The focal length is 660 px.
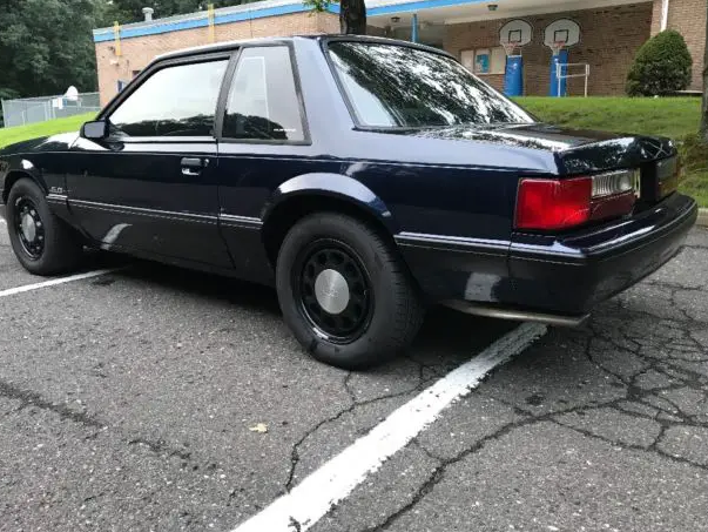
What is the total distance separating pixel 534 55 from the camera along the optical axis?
21.6 meters

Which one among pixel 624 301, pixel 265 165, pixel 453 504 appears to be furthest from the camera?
pixel 624 301

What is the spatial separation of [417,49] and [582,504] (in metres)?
2.93

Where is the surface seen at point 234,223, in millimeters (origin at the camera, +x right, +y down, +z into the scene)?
(-655, -231, 3611)

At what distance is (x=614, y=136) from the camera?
3076mm

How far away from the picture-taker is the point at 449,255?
9.46 feet

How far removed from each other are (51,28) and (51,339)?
54086mm

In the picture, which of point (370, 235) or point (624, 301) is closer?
point (370, 235)

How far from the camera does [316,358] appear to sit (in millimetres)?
3445

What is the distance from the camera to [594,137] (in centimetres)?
300

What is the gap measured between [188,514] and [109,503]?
0.96 feet

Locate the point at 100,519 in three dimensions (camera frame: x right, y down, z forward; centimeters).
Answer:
(-84, 84, 219)

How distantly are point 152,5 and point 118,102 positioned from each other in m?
55.3

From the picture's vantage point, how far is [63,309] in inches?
172

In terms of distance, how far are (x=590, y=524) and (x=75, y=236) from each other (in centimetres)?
419

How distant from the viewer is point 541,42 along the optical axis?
21.4m

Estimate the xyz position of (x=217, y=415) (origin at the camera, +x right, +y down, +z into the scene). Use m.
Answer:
(-0.60, 0.65, 2.89)

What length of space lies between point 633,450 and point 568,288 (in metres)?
0.66

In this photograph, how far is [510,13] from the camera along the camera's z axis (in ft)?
70.7

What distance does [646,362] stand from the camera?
3.38 m

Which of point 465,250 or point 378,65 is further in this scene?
point 378,65

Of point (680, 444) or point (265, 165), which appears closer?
point (680, 444)

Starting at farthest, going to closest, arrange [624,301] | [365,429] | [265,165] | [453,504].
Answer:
[624,301] > [265,165] > [365,429] > [453,504]
